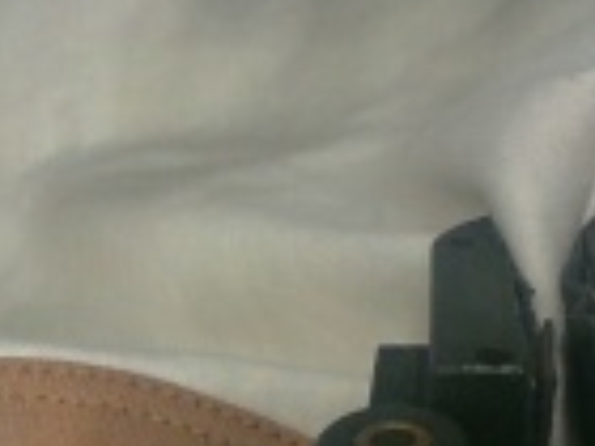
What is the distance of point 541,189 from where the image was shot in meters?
0.11

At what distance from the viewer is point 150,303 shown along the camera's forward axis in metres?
0.18

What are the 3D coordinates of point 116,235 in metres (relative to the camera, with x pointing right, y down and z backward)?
(-0.034, 0.003, -0.188)

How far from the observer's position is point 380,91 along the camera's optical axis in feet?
0.60

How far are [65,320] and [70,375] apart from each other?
77 mm

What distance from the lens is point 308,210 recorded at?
0.17 m

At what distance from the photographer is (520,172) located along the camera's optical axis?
0.11 m

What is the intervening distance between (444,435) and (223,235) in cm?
10.4

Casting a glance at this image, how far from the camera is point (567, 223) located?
0.361 feet

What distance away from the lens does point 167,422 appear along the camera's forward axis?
0.11 metres

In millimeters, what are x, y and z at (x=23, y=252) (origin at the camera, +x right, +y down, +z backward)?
(-55, 7, -203)

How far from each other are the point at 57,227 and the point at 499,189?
113 mm

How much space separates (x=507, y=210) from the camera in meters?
0.11

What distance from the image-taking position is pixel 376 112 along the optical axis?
0.18 meters

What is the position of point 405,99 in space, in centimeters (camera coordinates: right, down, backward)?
(2.1, -2.4, -17.8)
